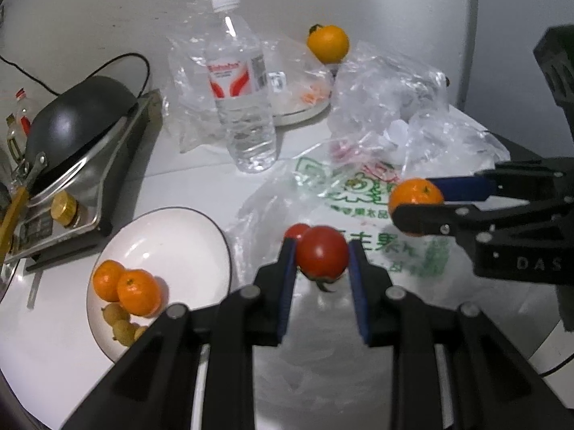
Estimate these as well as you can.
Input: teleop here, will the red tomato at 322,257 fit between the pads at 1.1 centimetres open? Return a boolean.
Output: false
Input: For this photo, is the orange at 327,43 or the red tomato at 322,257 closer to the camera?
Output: Comparing the orange at 327,43 and the red tomato at 322,257, the smaller distance from the camera belongs to the red tomato.
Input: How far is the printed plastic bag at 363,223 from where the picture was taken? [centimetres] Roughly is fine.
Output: Seen from the camera, the printed plastic bag at 363,223 lies at a depth of 25 centimetres.
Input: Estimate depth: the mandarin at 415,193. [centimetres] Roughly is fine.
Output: The mandarin at 415,193 appears at a camera distance of 15 centimetres.
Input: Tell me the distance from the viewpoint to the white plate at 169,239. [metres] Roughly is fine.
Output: The z-distance from the camera to the white plate at 169,239 is 0.23 metres.
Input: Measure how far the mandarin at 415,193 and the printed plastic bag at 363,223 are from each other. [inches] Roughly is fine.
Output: The printed plastic bag at 363,223 lies at a distance from the mandarin at 415,193 of about 4 inches.
